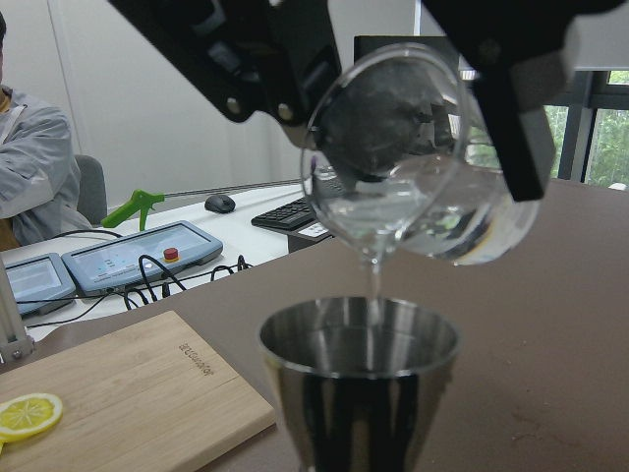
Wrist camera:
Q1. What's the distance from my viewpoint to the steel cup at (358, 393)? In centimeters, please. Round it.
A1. Somewhere near 10 cm.

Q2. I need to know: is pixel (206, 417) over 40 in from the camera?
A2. no

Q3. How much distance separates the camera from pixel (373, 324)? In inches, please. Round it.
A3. 5 in from the camera.

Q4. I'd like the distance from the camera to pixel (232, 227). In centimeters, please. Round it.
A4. 121 cm.

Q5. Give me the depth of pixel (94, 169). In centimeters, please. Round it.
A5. That's 156 cm.

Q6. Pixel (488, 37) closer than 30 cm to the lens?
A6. yes

